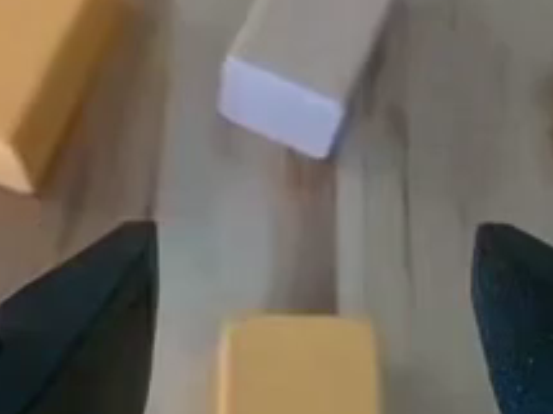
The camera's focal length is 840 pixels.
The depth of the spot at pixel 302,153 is 21.2 cm.
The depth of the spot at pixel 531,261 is 9.5 cm.
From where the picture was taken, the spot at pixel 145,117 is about 21.1 cm away.
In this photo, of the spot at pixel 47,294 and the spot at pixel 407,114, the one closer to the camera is the spot at pixel 47,294.
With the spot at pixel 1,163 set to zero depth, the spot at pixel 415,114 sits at 3.3 cm.
